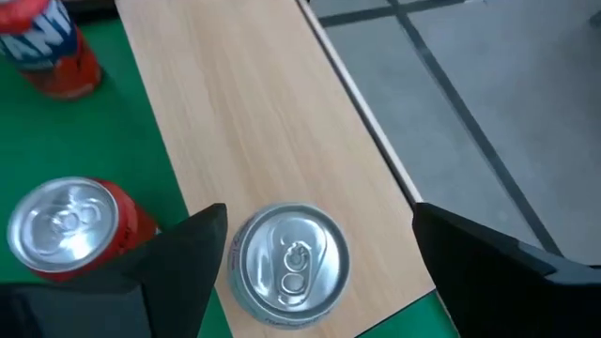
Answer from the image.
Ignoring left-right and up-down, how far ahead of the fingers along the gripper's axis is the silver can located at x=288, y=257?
2.5 centimetres
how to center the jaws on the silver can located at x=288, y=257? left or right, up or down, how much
left 1.6 centimetres; down 3.6 centimetres
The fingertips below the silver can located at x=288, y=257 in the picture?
no
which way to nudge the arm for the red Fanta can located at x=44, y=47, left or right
left
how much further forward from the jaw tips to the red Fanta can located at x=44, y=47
17.3 centimetres
